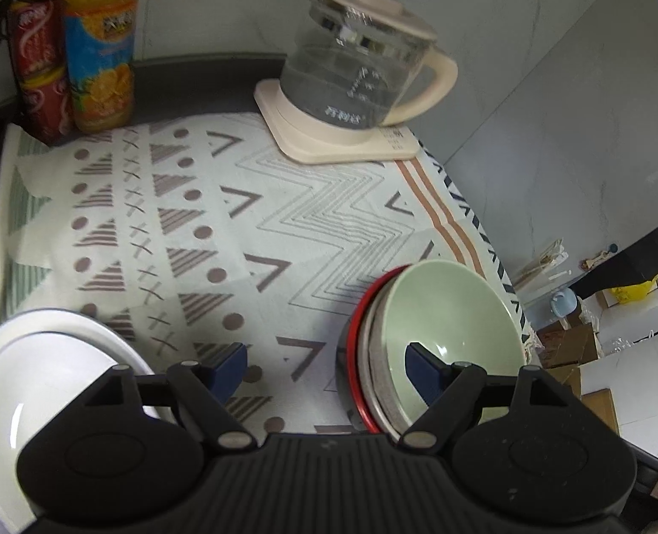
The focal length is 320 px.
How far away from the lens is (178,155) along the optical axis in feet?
0.975

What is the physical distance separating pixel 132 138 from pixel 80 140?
6.7 cm

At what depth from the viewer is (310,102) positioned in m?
0.315

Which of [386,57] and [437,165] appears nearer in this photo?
[386,57]

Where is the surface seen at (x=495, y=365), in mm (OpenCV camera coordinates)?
(144, 85, 238)

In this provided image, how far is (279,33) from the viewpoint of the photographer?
351mm

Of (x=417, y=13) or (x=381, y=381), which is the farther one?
(x=417, y=13)

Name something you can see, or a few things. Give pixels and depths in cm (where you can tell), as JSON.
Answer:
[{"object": "orange juice bottle", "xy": [99, 61], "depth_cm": 19.5}, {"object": "pale green bowl", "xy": [450, 320], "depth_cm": 24.9}, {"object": "white plate", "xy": [42, 371]}, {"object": "glass kettle", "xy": [352, 83]}, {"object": "patterned cloth", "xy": [254, 227], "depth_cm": 29.5}]

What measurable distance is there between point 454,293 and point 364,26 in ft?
0.831

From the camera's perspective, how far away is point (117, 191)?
25.5 centimetres

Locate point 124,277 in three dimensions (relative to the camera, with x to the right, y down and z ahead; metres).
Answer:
(-0.172, 0.008, 0.227)

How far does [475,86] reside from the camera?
653 millimetres

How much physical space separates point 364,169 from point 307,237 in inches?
5.58

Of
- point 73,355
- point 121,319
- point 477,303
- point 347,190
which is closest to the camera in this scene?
point 73,355

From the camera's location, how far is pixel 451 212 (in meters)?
0.429

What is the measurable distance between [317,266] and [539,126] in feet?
2.789

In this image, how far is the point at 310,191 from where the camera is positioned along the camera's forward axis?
342mm

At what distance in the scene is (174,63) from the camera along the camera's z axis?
0.310 meters
